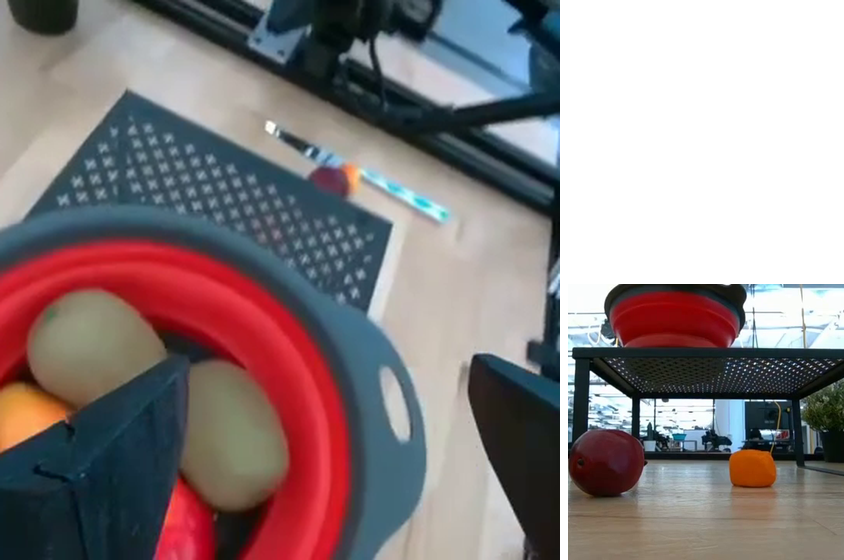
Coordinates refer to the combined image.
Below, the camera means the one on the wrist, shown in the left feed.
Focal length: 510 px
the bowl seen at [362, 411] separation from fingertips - 11.5 cm.
